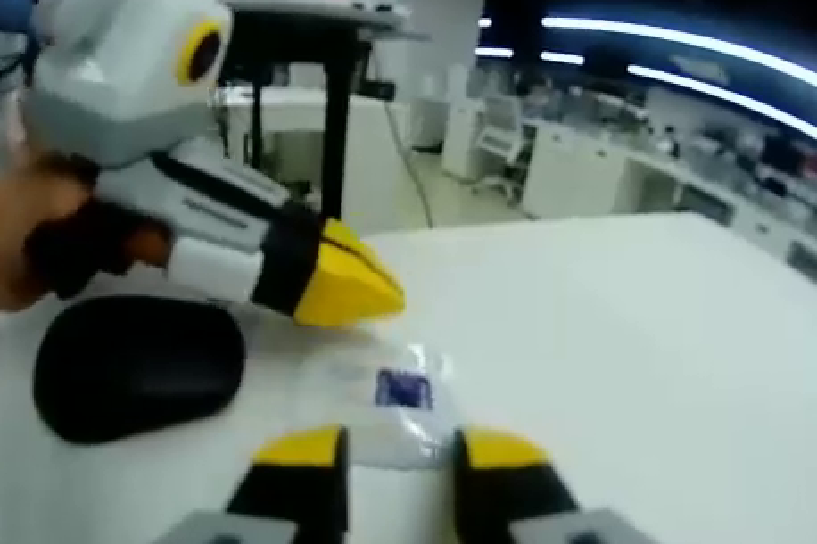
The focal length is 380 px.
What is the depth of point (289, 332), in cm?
18.1
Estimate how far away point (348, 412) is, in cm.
14.1
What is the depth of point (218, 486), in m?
0.100
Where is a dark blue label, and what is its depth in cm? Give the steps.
Position in the image: (404, 391)
Edge pixels: (377, 386), (432, 390)
Size in pixels = sqrt((432 - 377)^2 + (390 - 386)^2) = 55 px
Actual size: about 2.4 cm
Distance from the camera = focal length * actual size / size in pixels = 380 * 2.4 / 55 = 16.6 cm
